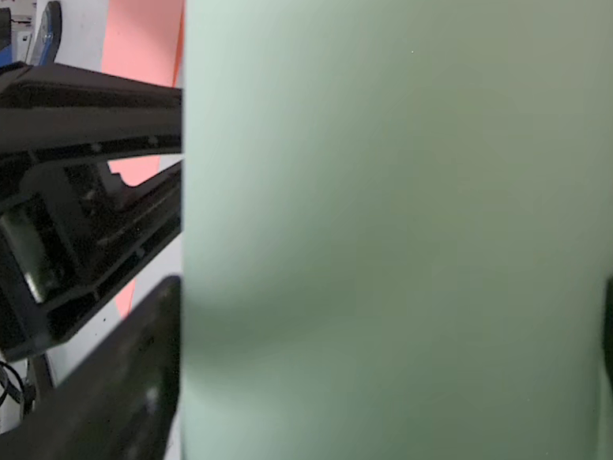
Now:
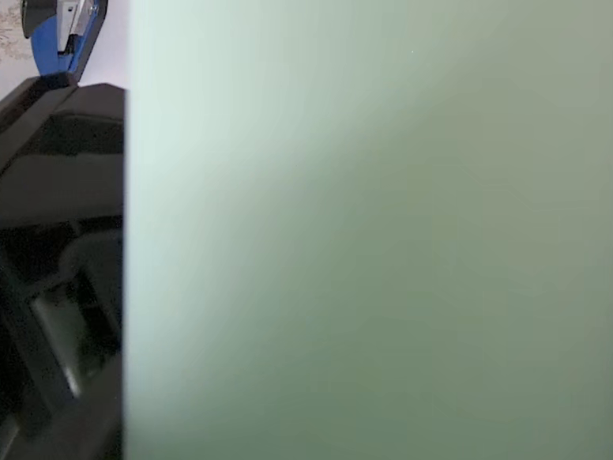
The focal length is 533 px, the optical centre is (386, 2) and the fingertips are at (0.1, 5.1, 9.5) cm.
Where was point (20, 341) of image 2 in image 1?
out of view
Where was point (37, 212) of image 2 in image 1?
[1, 144]
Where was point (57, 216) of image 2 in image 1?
[18, 147]
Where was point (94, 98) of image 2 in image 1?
[48, 71]
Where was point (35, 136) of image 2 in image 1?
out of view
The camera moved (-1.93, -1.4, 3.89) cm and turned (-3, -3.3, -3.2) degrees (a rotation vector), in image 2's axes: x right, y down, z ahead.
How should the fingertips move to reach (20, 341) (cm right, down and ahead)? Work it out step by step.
Same point in image 1: out of view, so can't triangulate
Depth ≈ 10.4 cm
Right of the camera ≈ -7.2 cm
Down from the camera ≈ 6.2 cm
Offset = (right, down, depth) − fingertips = (-7.2, 6.2, 10.4) − (0.1, 5.1, 9.5) = (-7.3, 1.1, 0.9) cm
Between the fingers? no
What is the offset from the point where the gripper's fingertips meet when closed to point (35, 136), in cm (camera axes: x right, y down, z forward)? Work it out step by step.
Same point in image 1: out of view, so can't triangulate
Depth ≈ 11.5 cm
Right of the camera ≈ -7.6 cm
Down from the camera ≈ 2.7 cm
Offset = (right, down, depth) − fingertips = (-7.6, 2.7, 11.5) − (0.1, 5.1, 9.5) = (-7.7, -2.4, 2.0) cm
Between the fingers? no
